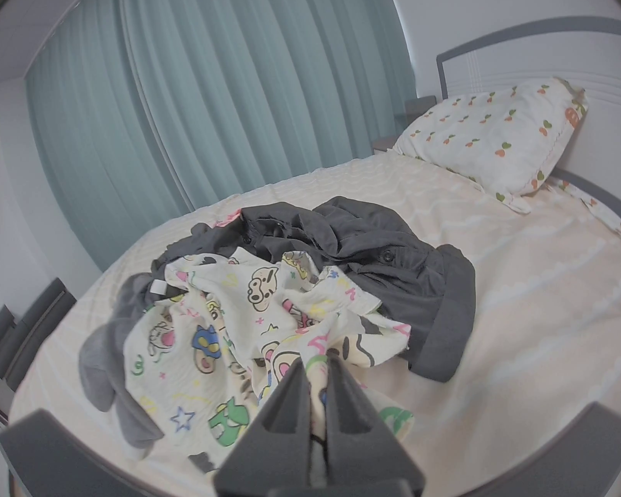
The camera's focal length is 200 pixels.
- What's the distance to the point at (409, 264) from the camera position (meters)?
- ~0.193 meters
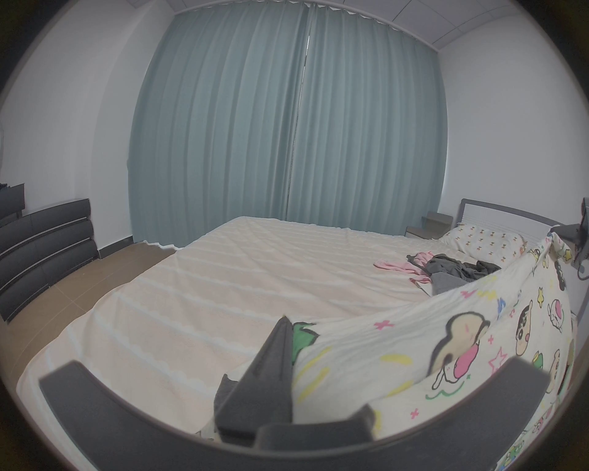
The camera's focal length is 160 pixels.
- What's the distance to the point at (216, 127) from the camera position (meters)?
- ~1.079 meters
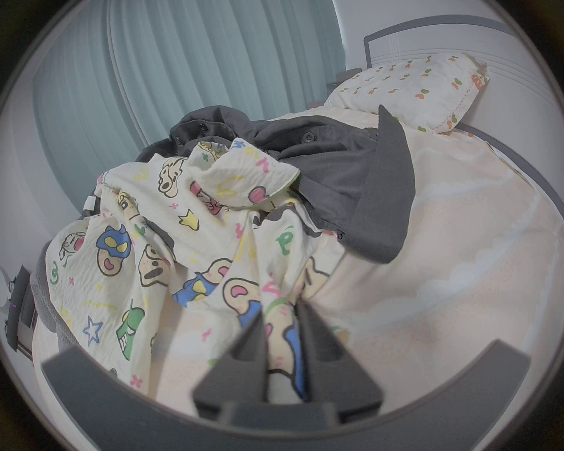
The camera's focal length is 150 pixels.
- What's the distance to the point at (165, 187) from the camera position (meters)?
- ~0.111 meters
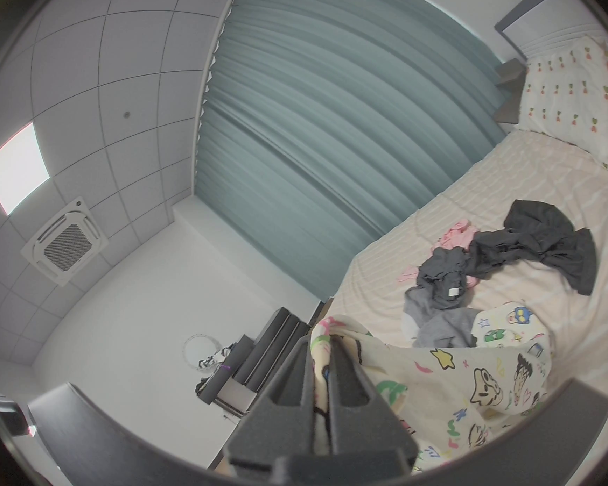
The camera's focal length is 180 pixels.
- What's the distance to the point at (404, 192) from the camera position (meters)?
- ~1.329 meters
